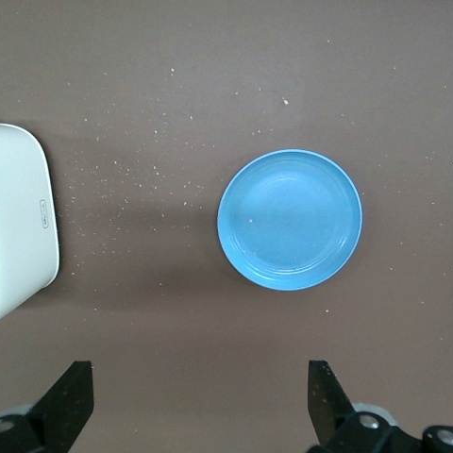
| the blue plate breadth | 19.7 cm |
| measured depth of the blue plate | 51.6 cm |
